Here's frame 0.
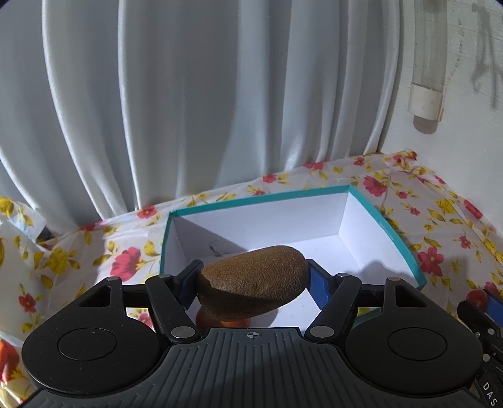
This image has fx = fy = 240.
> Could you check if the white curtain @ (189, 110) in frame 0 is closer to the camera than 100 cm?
Yes
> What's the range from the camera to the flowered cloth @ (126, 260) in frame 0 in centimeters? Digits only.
39.3
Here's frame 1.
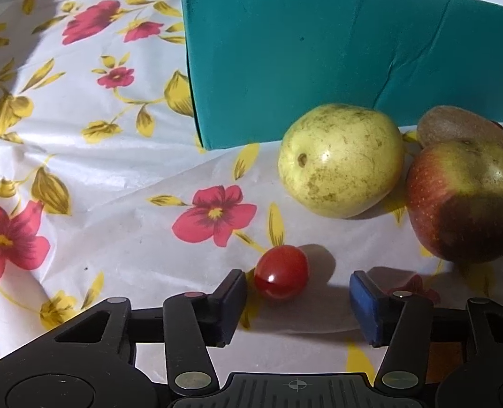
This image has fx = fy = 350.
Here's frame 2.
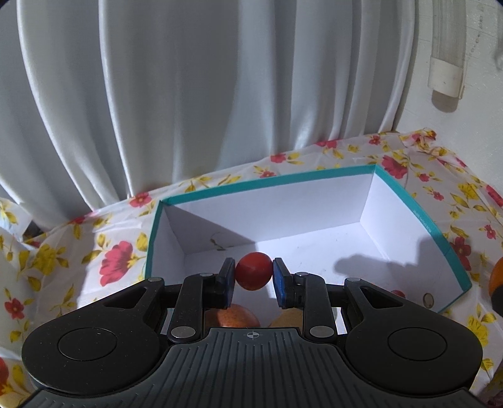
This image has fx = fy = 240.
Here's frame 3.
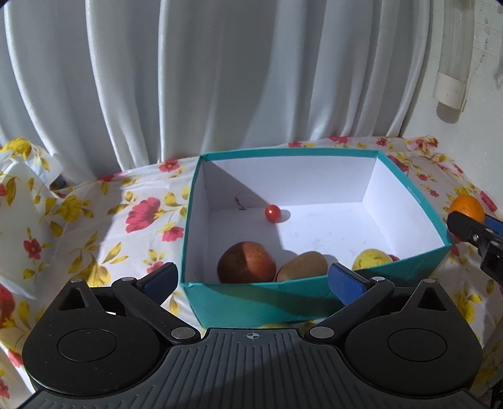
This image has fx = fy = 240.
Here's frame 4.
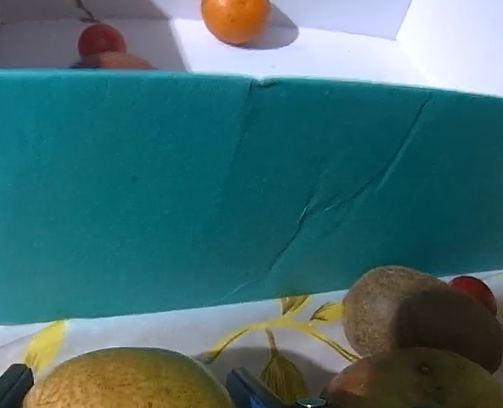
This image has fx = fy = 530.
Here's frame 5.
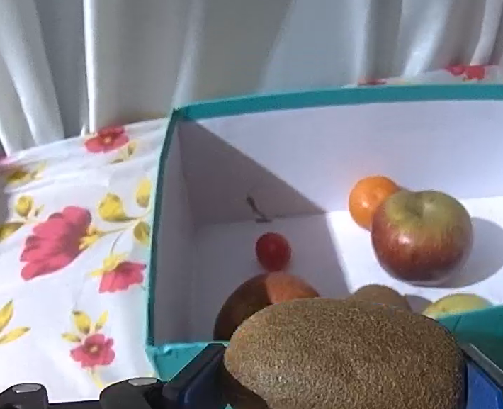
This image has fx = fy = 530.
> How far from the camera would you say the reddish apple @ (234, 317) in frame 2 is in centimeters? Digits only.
20.6
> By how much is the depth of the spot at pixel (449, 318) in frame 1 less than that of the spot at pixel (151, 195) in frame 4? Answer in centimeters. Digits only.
5.3
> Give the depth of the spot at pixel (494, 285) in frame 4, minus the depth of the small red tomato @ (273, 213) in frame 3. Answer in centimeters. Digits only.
-12.4
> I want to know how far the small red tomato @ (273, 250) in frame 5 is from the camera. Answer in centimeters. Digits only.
37.6
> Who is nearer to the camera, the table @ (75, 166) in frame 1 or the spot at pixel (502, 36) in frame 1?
spot at pixel (502, 36) in frame 1
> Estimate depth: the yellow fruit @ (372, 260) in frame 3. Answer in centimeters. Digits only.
24.8
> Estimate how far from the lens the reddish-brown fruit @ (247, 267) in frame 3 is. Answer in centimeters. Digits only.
25.1
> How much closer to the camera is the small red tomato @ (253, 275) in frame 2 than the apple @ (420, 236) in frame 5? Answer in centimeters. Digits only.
18.7
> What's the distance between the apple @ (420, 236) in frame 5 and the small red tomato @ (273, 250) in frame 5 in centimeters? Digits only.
10.7
